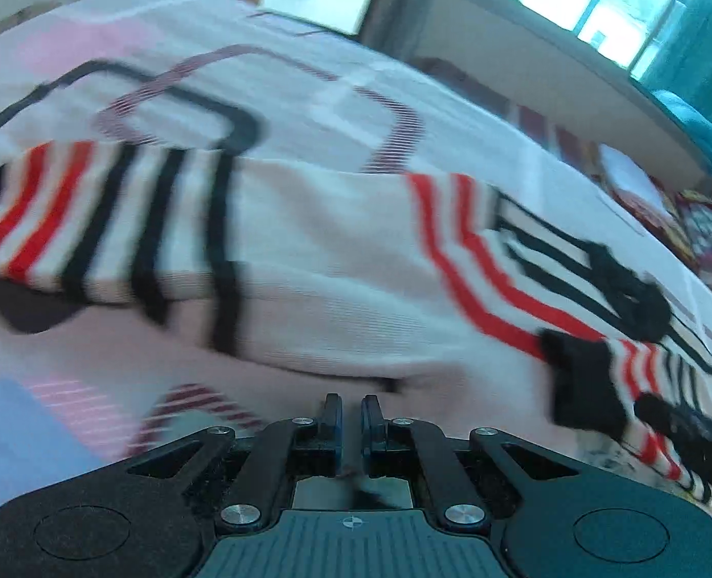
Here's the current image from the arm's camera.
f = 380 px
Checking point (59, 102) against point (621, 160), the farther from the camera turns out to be point (621, 160).
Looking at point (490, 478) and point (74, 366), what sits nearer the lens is point (490, 478).
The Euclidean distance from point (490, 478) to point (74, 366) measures 16.7 centimeters.
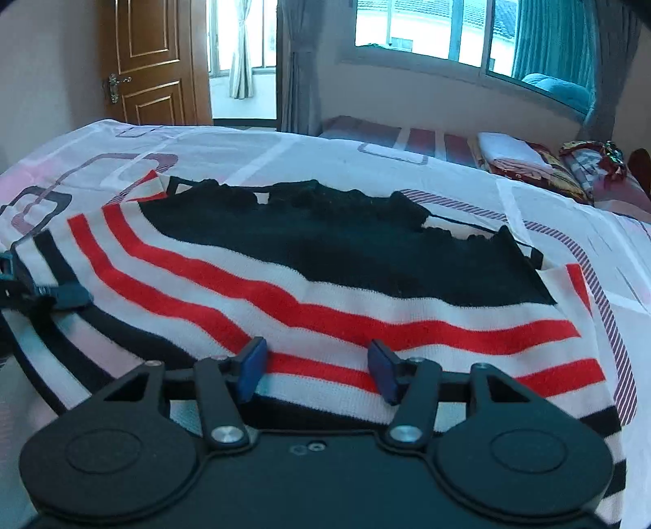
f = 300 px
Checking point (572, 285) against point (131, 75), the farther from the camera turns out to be point (131, 75).
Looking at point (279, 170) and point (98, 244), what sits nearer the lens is point (98, 244).
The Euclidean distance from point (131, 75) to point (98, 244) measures 193.3 centimeters.
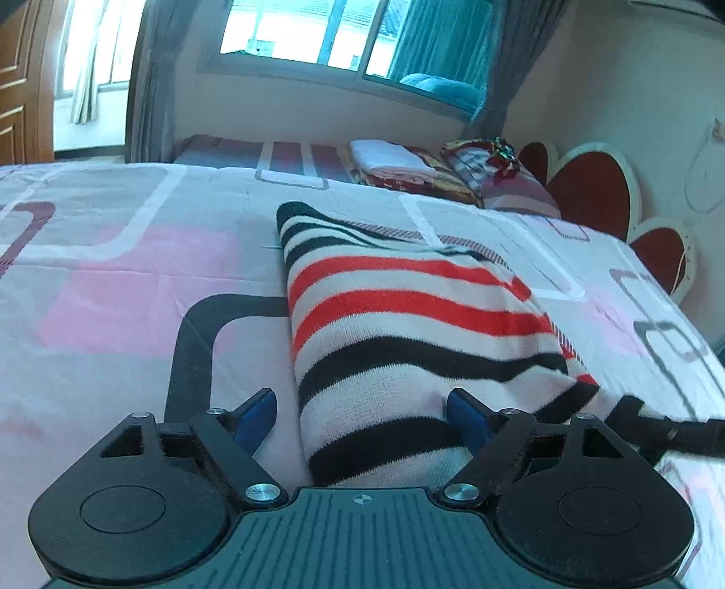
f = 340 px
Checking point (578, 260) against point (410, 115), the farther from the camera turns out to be point (410, 115).
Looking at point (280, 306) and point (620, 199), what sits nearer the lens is point (280, 306).
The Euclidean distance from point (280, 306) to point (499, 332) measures 15.0 centimeters.
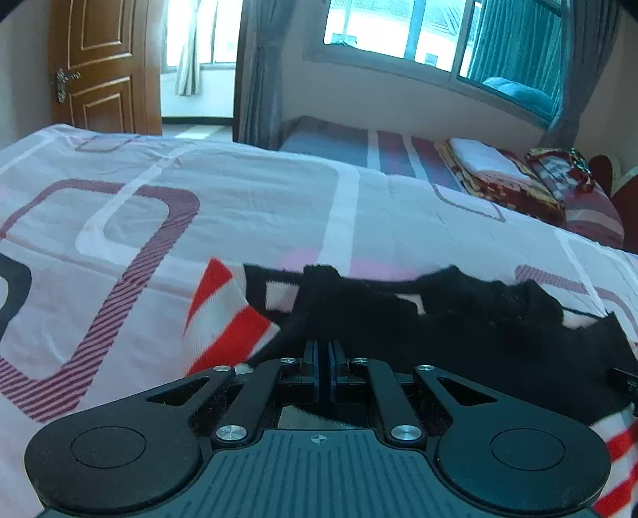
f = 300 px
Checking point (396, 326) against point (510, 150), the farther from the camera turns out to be point (510, 150).
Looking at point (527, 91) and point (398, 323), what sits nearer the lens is point (398, 323).
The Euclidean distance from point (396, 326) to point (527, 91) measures 243.7 centimeters.
